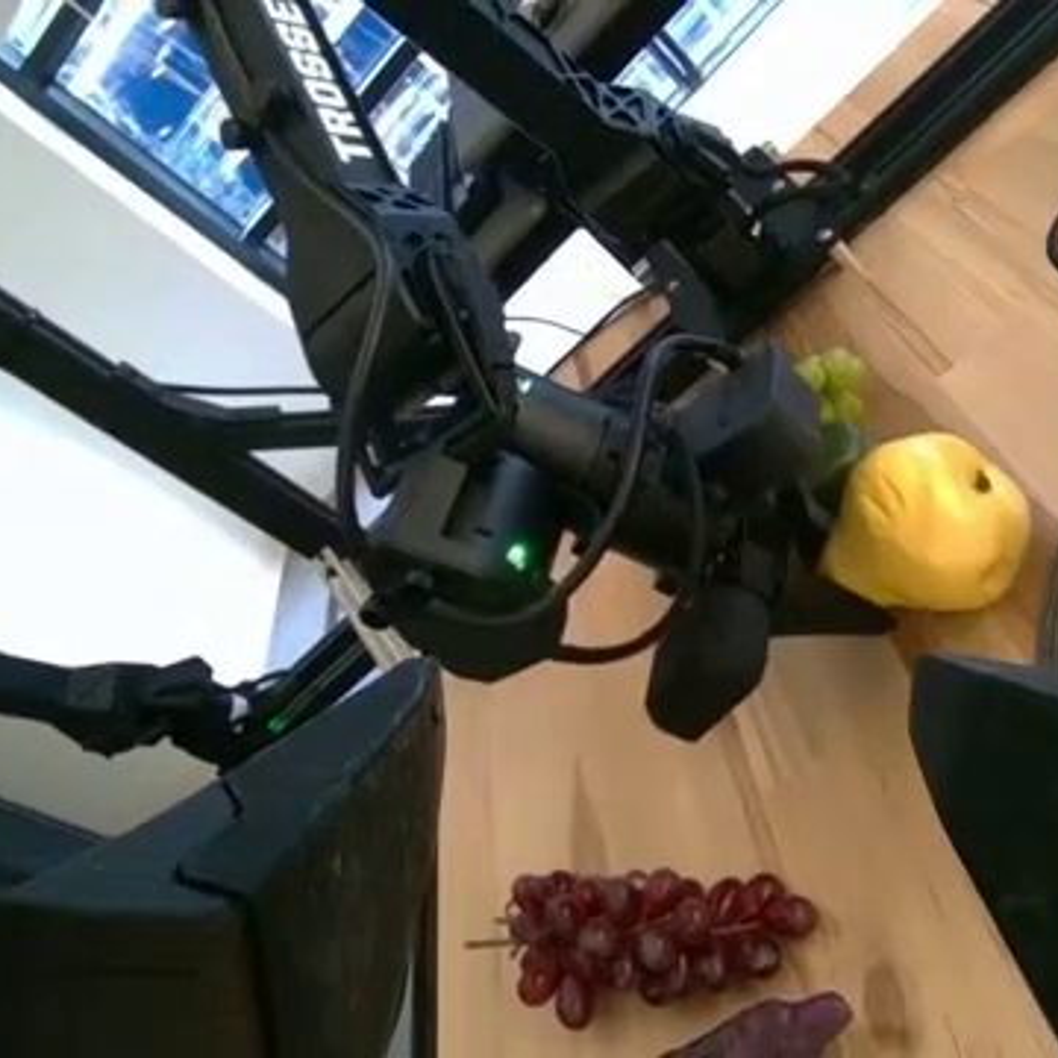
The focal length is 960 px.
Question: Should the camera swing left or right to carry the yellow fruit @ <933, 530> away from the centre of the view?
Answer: left

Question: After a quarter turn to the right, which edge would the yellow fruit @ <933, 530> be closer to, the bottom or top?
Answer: bottom

